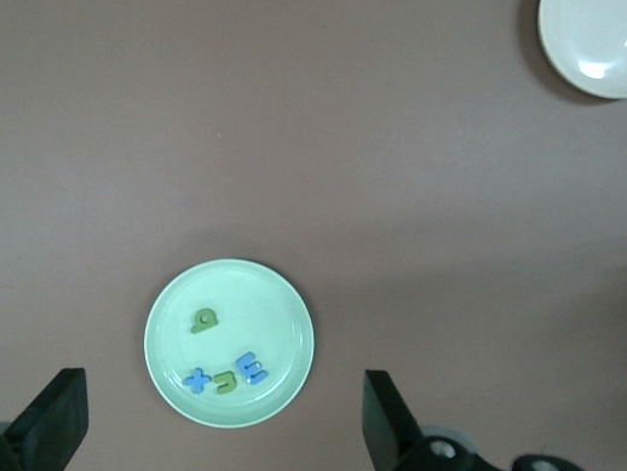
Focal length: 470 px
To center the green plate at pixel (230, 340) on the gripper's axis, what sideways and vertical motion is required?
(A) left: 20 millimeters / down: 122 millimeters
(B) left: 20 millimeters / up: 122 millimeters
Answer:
(A)
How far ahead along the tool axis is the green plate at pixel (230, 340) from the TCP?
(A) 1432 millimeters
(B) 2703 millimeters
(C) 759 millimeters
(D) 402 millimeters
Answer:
(D)
